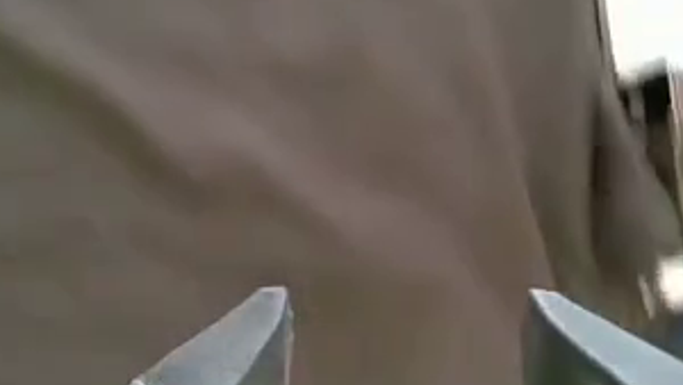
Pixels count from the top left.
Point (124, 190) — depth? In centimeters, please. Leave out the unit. 28.6
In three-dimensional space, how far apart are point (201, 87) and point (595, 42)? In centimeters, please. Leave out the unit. 22.9
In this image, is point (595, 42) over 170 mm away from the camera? Yes.
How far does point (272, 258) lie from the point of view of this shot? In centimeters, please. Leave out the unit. 30.0
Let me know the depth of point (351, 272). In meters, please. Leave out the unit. 0.313
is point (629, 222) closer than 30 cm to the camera No.
